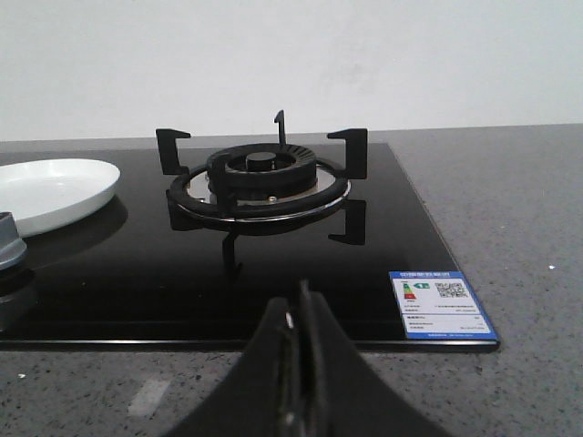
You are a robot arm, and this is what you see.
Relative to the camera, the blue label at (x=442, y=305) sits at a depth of 0.262 metres.
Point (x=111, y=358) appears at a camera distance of 0.242 metres.
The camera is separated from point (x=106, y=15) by 0.655 metres.
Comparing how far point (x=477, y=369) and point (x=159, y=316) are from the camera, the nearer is point (x=477, y=369).
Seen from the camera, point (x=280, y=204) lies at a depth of 0.386 metres.
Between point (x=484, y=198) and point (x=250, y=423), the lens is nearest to point (x=250, y=423).
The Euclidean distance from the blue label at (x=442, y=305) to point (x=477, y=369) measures 0.045 metres.
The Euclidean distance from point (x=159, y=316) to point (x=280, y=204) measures 0.153 metres.
